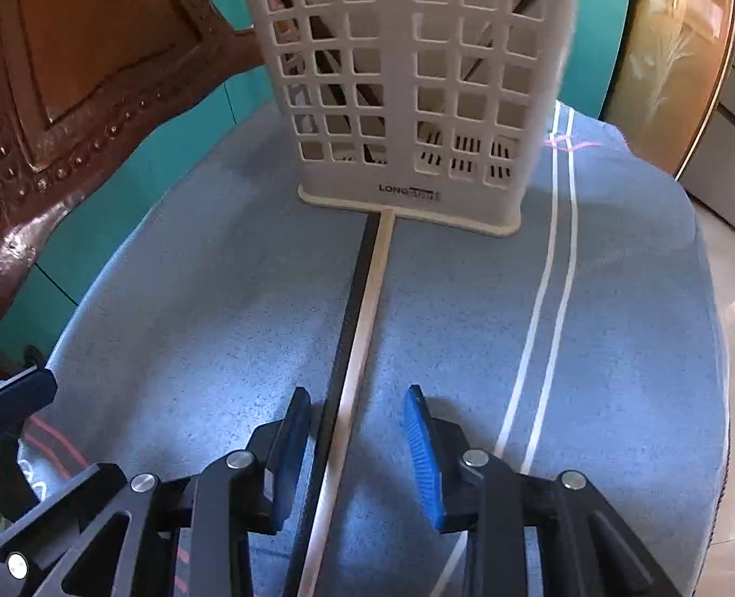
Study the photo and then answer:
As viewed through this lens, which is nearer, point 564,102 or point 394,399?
point 394,399

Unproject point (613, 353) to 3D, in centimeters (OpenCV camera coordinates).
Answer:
(11.9, 2.5, 12.8)

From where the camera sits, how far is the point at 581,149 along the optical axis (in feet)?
0.68

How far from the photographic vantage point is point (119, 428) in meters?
0.12

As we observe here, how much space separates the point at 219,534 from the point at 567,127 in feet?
1.09

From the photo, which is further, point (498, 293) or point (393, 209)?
point (393, 209)

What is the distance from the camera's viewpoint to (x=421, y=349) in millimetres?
139

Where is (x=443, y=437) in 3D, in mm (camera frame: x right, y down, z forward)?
(22, 39, 88)

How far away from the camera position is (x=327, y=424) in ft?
0.40

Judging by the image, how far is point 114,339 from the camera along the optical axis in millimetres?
141

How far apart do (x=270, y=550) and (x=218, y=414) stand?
61 millimetres

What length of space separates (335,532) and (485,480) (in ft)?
0.21

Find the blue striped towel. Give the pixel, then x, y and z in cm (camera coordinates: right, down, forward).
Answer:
[608, 341], at (11.8, 1.9, 13.1)

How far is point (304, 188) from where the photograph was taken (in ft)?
0.64

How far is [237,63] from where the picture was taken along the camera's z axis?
19.9cm

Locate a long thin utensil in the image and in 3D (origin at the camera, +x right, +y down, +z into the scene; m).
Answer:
[359,319], at (-0.004, 0.009, 0.144)

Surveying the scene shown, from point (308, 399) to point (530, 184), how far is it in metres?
0.19

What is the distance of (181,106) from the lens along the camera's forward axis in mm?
171
